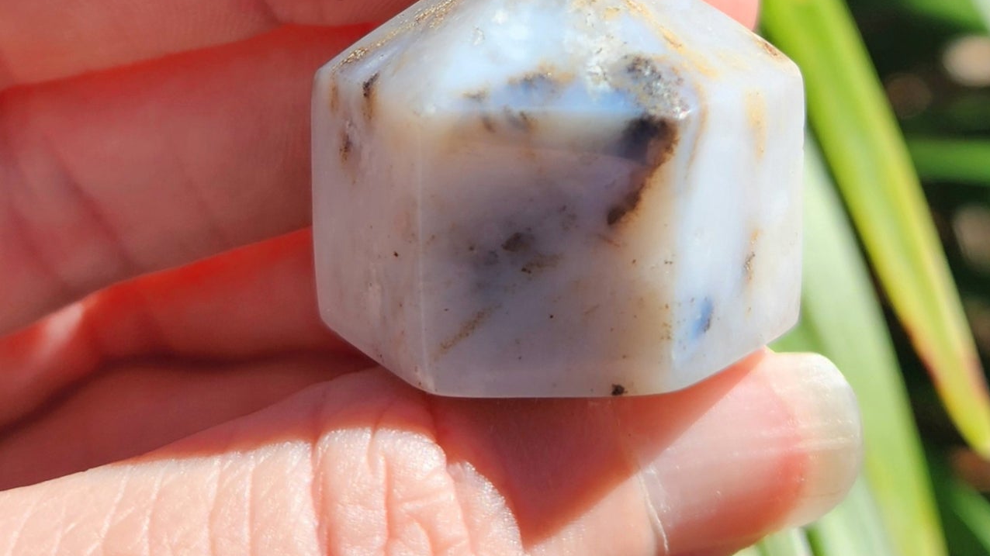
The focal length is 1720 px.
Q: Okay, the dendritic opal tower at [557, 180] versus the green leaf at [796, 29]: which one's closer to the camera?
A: It's the dendritic opal tower.
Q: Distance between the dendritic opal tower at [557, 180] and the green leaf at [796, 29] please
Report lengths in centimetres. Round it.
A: I'd say 6 cm.
